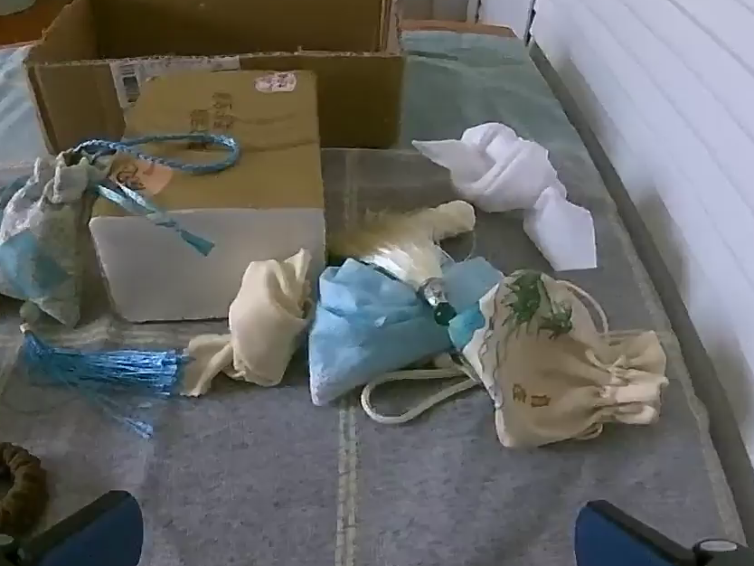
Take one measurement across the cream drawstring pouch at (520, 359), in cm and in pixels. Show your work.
True size ≈ 6.4 cm
Opposite edges: (504, 444), (537, 272)
Size in the image = √((537 − 504)² + (444 − 272)²) = 175 px
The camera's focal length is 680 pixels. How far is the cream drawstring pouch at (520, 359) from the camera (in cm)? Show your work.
Depth = focal length × true size / size in the image = 680 × 6.4 / 175 = 24.9 cm
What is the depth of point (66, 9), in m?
0.382
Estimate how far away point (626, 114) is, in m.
0.385
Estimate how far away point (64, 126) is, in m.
0.368
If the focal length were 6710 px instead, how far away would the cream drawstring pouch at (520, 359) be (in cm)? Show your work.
Depth = focal length × true size / size in the image = 6710 × 6.4 / 175 = 245.4 cm
